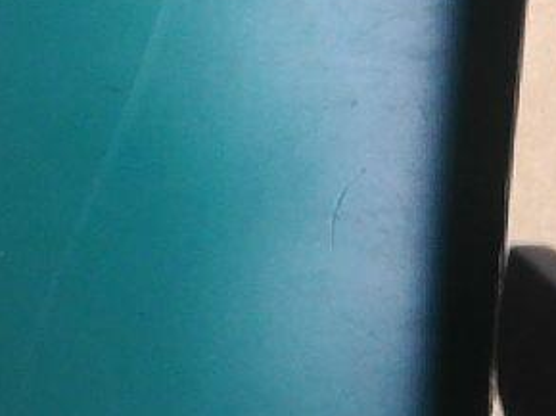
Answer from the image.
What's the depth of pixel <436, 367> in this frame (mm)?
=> Roughly 302 mm from the viewpoint.
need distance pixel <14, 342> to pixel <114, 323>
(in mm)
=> Somewhere around 31 mm.
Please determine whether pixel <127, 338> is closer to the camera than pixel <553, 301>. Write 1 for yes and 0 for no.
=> 0
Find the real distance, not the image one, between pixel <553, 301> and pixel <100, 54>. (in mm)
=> Straight line: 200 mm.
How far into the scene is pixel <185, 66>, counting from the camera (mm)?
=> I'd estimate 285 mm.
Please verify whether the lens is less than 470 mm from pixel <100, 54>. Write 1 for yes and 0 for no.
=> 1
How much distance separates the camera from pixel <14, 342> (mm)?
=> Estimated at 292 mm.
